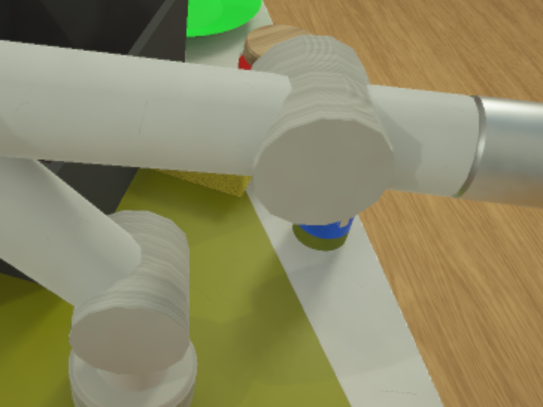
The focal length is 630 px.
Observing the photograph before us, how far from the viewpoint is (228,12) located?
31.92 inches

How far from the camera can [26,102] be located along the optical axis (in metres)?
0.246

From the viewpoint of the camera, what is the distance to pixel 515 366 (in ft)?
4.562

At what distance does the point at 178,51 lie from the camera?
63.0cm

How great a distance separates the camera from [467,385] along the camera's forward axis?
4.373 ft

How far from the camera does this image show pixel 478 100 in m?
0.312

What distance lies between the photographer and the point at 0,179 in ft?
0.876

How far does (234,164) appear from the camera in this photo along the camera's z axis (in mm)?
291
